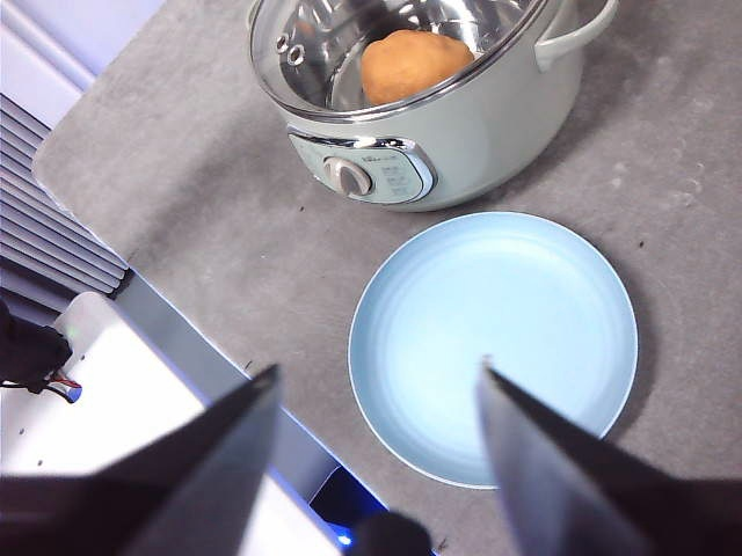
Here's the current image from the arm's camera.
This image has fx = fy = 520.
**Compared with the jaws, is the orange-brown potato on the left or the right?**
right

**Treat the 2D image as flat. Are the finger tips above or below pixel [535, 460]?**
Above.

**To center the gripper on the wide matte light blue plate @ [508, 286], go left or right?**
right

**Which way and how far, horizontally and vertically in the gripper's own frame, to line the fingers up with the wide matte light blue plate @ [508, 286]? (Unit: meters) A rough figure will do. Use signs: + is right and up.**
(0.10, -0.08)

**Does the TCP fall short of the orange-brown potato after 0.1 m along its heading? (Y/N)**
Y.

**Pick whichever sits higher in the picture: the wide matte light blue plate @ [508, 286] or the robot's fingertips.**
The wide matte light blue plate @ [508, 286].

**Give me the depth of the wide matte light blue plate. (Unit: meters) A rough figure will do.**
0.39

